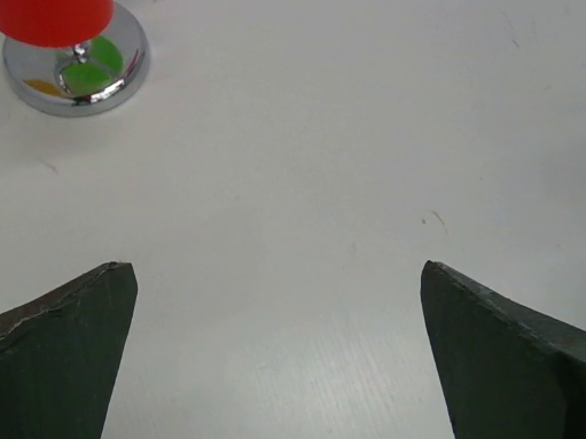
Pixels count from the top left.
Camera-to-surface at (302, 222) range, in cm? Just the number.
48.7
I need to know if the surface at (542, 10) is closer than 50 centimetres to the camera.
no
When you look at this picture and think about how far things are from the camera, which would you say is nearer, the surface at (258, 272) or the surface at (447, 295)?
surface at (447, 295)
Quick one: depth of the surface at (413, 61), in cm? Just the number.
58.0
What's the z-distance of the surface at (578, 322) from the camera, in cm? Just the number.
47.9
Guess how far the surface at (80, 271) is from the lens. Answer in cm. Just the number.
44.7
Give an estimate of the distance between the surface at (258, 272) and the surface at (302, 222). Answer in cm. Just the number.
6.5
